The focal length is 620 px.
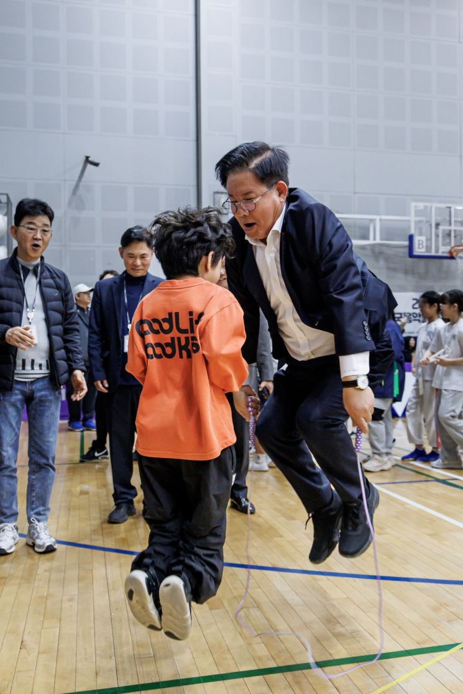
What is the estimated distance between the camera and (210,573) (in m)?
2.02

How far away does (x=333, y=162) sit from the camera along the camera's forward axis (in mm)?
10273

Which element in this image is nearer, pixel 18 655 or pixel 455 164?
pixel 18 655

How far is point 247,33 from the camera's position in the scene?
388 inches

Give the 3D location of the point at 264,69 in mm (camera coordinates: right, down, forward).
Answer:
(531, -4475, 9961)

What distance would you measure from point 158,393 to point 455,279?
971cm

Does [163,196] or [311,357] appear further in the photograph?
[163,196]

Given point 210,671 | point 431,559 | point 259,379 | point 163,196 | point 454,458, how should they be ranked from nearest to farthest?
point 210,671 < point 431,559 < point 259,379 < point 454,458 < point 163,196

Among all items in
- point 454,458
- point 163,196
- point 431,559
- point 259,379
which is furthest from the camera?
point 163,196

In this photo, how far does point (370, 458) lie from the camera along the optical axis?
225 inches

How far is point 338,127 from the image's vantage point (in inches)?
406

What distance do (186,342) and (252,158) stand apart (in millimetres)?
748

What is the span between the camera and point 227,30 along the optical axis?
384 inches

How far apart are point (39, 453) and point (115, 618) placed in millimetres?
1129

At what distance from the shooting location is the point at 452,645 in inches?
88.8

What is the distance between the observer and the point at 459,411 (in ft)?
17.8

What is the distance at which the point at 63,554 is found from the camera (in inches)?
131

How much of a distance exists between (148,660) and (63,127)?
866 cm

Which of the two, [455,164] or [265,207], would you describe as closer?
[265,207]

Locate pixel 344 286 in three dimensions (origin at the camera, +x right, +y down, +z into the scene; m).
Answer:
(0.41, -0.22, 2.22)

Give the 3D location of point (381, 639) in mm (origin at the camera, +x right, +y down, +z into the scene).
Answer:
(524, 1019, 2152)

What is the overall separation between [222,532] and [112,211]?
8070 millimetres

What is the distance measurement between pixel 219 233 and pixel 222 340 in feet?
1.28
